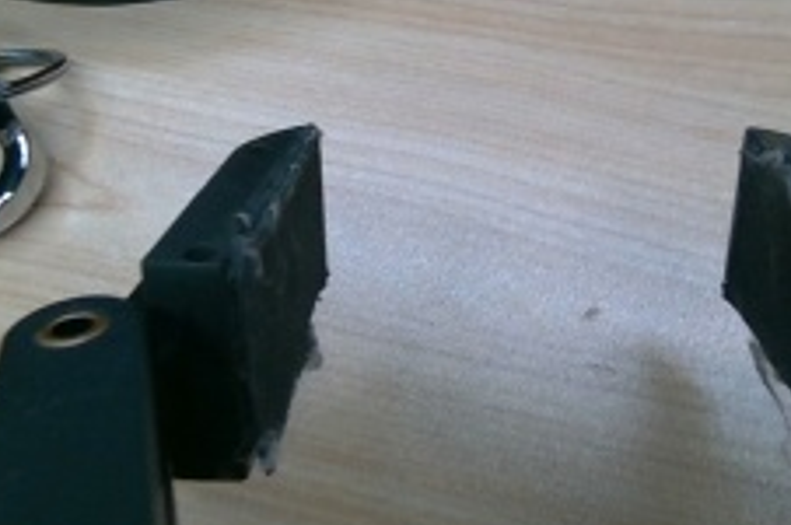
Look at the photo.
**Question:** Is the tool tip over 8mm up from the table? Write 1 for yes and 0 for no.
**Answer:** 1

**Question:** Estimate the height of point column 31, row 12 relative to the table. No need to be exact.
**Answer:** 0mm

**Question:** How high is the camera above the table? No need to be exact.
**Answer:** 115mm

